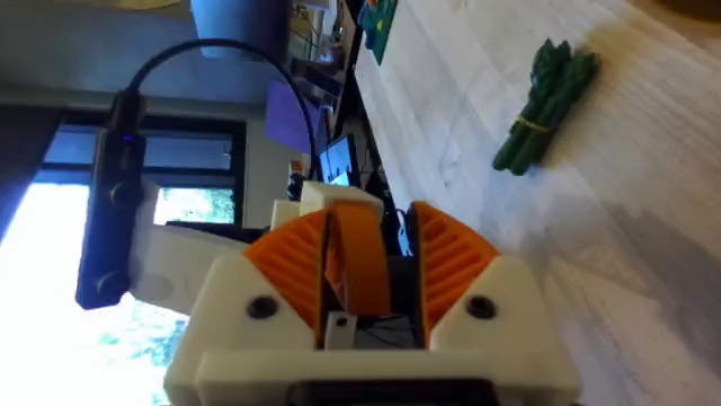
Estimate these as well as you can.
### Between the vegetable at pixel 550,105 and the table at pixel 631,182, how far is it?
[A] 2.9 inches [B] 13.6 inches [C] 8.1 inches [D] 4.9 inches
A

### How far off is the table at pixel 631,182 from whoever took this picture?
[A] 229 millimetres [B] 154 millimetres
A

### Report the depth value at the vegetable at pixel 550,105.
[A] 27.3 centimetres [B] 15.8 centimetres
A

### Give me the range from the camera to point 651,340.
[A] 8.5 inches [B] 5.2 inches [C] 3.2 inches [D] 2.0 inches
A

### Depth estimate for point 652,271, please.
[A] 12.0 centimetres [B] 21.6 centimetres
B

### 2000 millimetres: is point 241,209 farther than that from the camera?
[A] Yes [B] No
A

